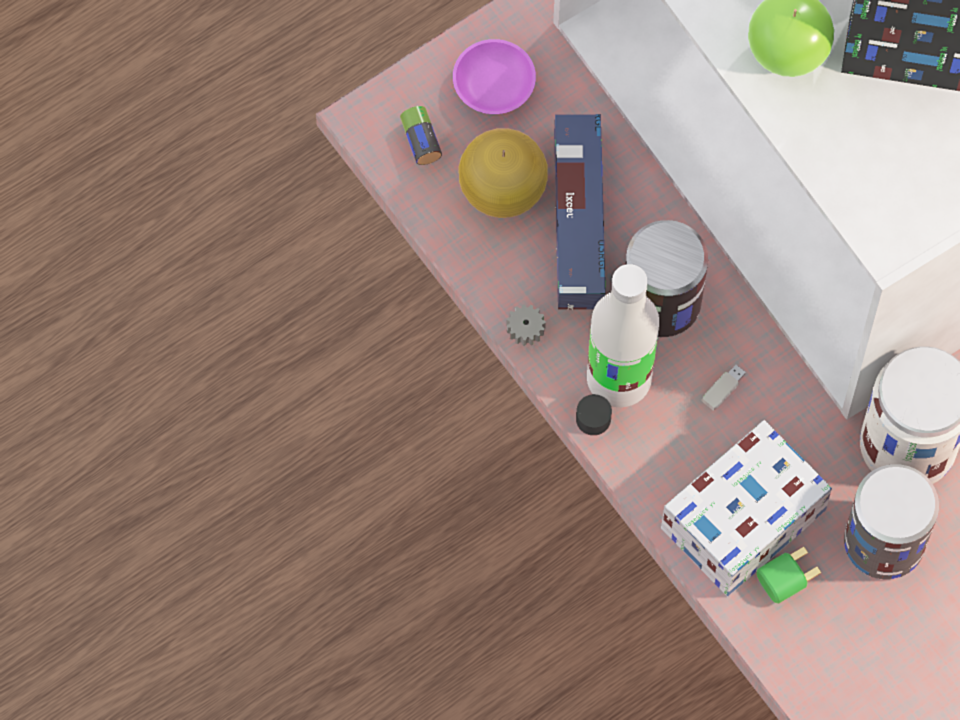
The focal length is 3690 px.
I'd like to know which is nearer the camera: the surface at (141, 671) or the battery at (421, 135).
the battery at (421, 135)

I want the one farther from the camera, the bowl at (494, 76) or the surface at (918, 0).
the bowl at (494, 76)

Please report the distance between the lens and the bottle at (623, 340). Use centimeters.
approx. 325 centimetres

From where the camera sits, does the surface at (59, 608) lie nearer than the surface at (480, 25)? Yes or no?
no

